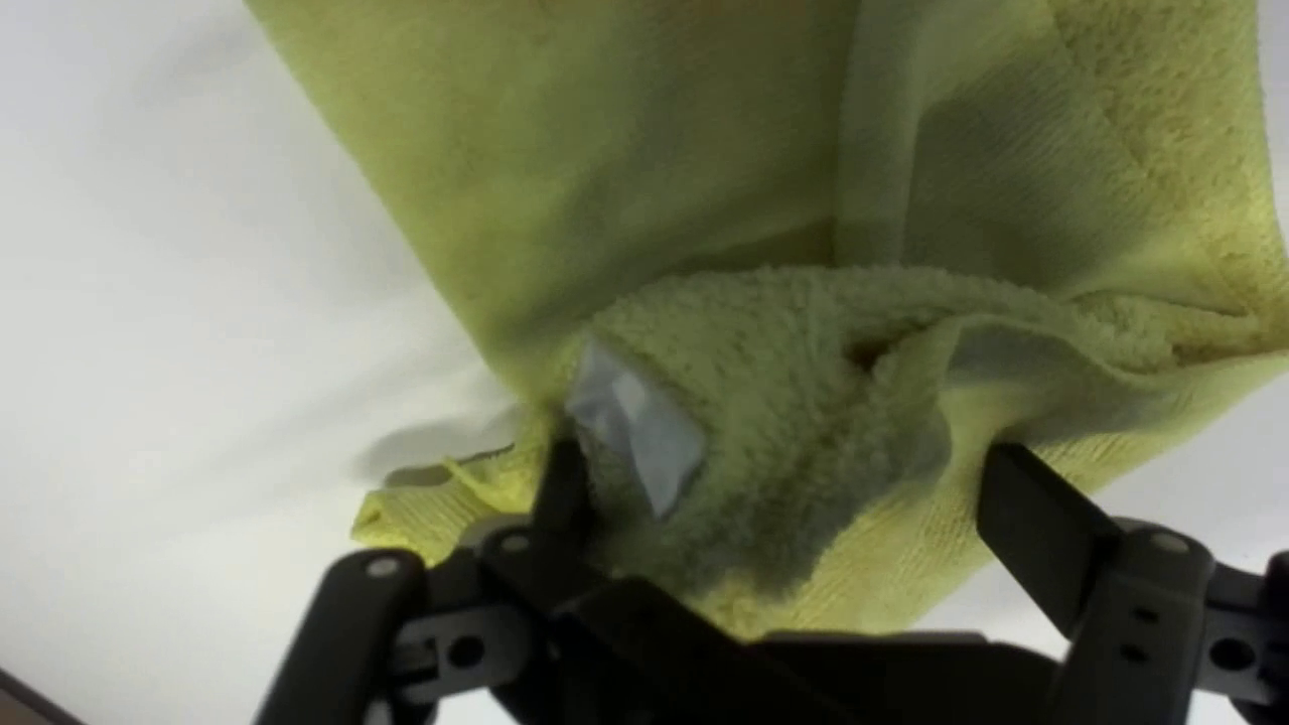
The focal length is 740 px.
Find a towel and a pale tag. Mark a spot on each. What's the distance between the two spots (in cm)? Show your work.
Towel: pixel (645, 152), depth ≈ 13.9 cm
Pale tag: pixel (649, 434), depth ≈ 13.7 cm
Offset across the image ≈ 5.3 cm
Depth offset = 13.9 − 13.7 = 0.2 cm
Distance = √(offset across the image² + depth offset²) = √(5.3² + 0.2²) = 5.3 cm
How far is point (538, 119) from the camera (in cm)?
13.6
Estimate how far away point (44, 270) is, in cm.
16.7
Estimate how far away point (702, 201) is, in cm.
14.3
